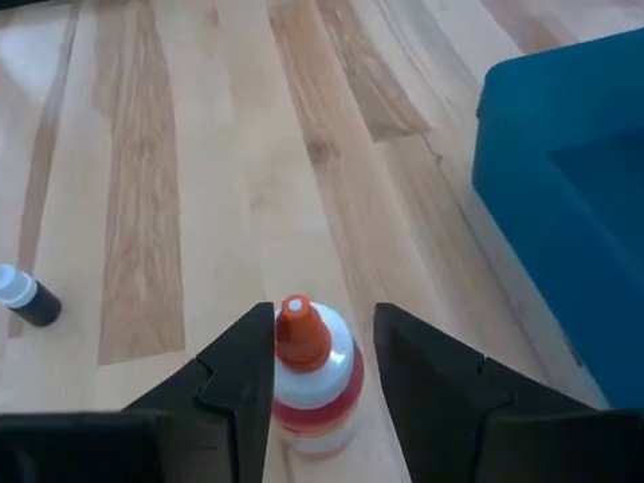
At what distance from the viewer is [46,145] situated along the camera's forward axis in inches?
11.91

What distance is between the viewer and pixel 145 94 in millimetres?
329

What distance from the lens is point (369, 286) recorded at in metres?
0.233

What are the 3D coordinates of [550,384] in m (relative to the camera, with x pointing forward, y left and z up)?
(0.204, -0.102, -0.064)

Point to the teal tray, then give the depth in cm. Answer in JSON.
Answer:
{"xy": [604, 175], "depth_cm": 26.8}

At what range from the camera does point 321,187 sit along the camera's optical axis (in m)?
0.272

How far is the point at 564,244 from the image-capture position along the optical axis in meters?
0.192

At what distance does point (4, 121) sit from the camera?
320 millimetres

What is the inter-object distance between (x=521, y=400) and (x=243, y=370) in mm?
41

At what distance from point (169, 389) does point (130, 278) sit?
0.648ft

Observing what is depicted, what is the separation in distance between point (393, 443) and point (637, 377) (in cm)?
9.6

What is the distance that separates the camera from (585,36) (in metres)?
0.342

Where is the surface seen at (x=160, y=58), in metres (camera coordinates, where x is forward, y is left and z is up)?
(0.355, 0.136, 0.154)

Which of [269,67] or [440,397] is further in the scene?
[269,67]

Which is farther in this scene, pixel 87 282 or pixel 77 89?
pixel 77 89

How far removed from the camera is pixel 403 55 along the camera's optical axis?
34.0cm

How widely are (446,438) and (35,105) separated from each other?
1.265 ft

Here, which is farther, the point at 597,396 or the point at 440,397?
the point at 597,396

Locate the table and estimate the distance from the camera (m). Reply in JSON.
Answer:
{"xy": [161, 200], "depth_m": 0.270}

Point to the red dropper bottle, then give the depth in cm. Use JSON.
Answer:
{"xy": [311, 373], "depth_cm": 11.4}
